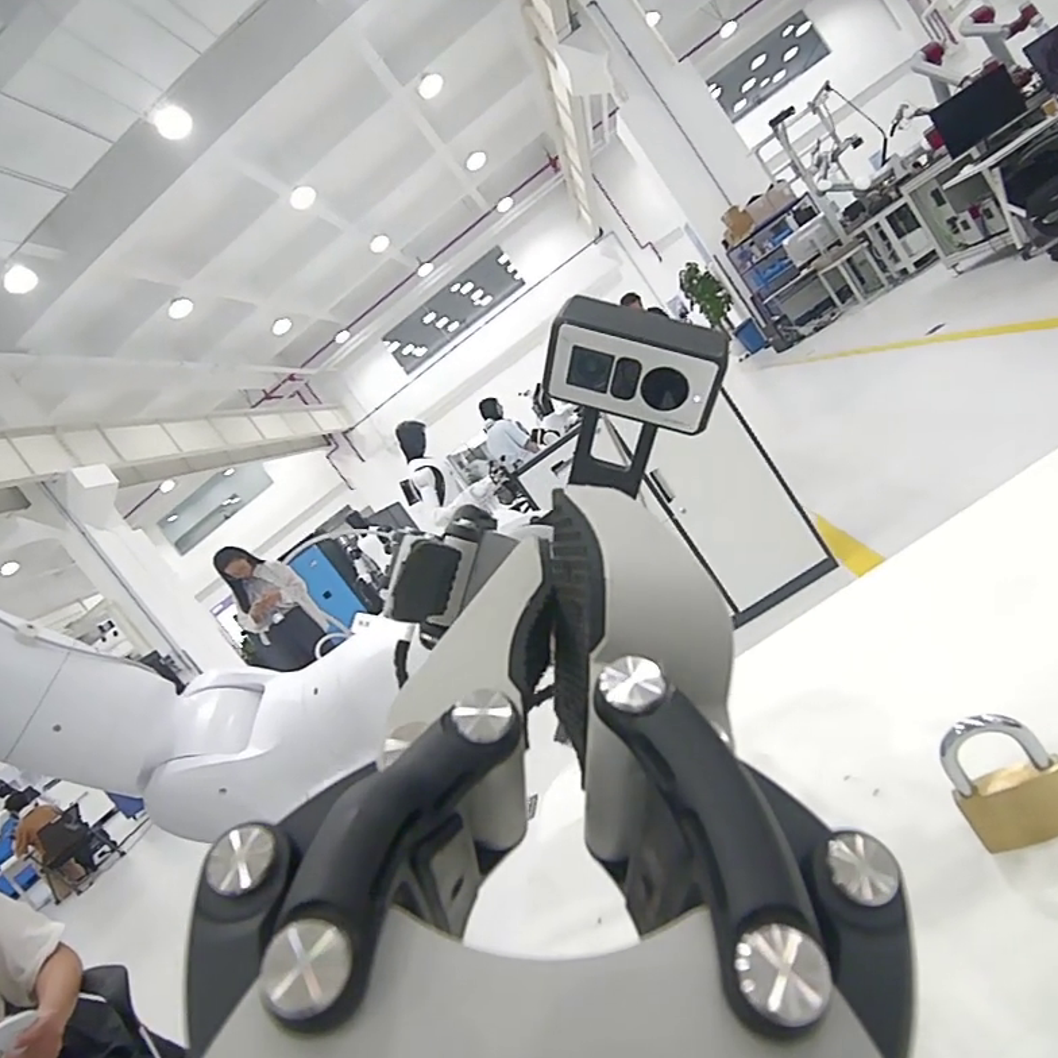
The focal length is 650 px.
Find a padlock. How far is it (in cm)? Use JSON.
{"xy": [1024, 803], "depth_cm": 25.4}
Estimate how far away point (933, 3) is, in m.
5.481
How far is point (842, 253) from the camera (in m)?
5.119
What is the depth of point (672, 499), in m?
2.006
